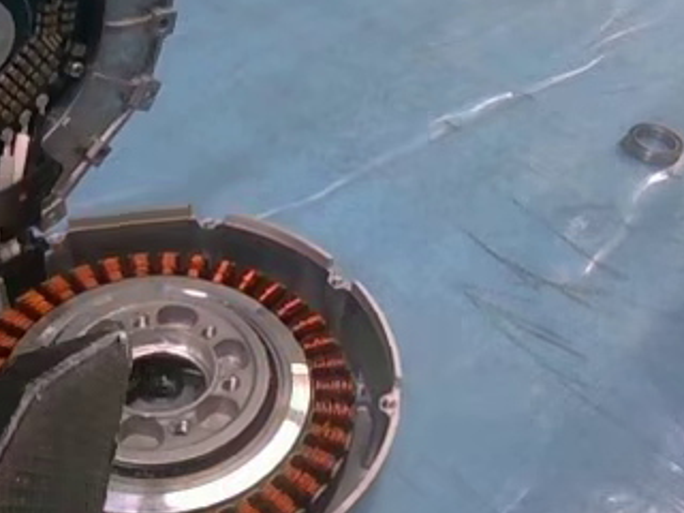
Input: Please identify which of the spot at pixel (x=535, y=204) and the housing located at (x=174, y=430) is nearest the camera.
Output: The housing located at (x=174, y=430).
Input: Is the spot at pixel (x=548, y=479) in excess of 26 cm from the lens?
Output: No.
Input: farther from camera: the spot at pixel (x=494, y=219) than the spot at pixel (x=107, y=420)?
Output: Yes.
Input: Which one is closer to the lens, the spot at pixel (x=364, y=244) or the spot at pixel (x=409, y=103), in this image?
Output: The spot at pixel (x=364, y=244).
